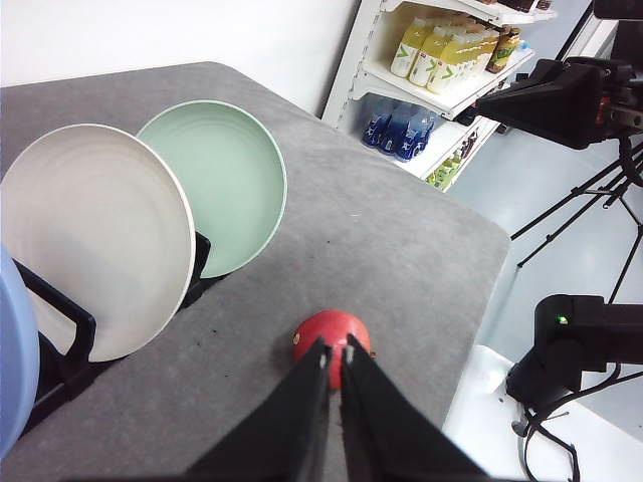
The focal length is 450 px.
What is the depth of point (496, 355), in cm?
62.4
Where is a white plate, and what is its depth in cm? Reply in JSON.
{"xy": [96, 215], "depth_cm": 41.9}
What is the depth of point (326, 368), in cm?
10.7
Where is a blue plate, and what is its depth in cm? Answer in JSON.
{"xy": [18, 330], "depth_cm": 25.6}
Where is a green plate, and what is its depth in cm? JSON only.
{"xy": [224, 158], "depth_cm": 54.2}
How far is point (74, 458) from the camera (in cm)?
35.4
